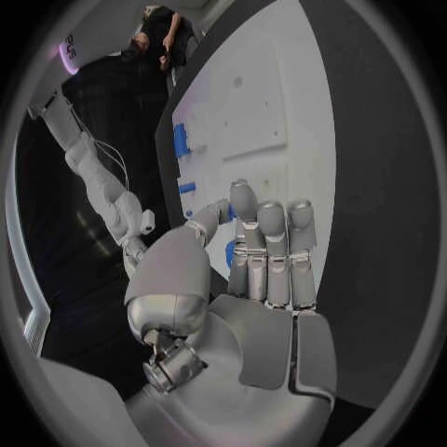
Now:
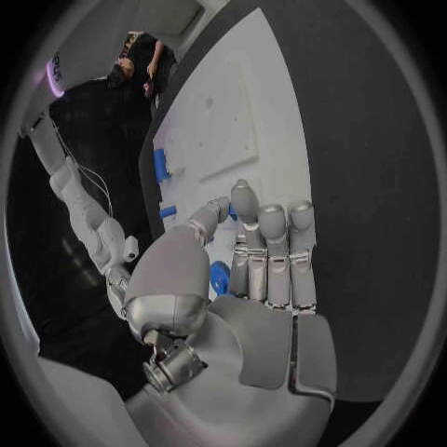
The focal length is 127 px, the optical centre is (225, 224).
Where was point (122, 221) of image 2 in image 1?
[138, 192]
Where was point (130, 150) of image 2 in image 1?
[146, 124]
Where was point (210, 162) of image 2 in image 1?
[236, 143]
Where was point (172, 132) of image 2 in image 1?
[195, 108]
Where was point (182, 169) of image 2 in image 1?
[204, 146]
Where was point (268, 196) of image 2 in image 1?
[293, 186]
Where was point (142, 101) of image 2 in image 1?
[158, 75]
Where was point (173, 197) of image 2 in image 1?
[193, 174]
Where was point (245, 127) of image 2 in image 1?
[275, 112]
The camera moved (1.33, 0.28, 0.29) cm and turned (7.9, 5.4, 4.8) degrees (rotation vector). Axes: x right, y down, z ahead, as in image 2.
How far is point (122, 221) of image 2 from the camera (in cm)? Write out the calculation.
Match in image 1: (138, 192)
Lens distortion: too large to triangulate
Depth ≈ 75.4 cm
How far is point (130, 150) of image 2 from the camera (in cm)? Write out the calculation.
Match in image 1: (146, 124)
Lens distortion: too large to triangulate
Depth ≈ 86.9 cm
